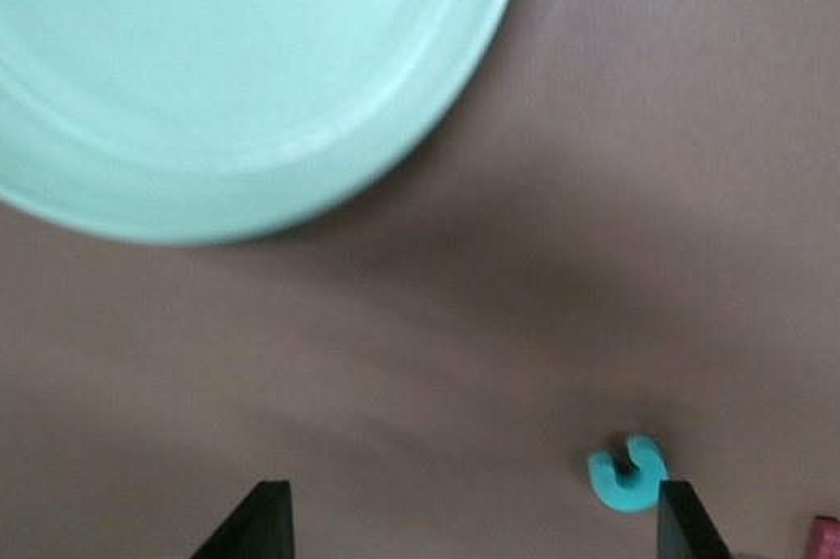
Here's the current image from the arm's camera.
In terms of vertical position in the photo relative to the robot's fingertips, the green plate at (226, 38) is further up.
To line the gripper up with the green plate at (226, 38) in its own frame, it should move 2.8 in left and 4.8 in up.
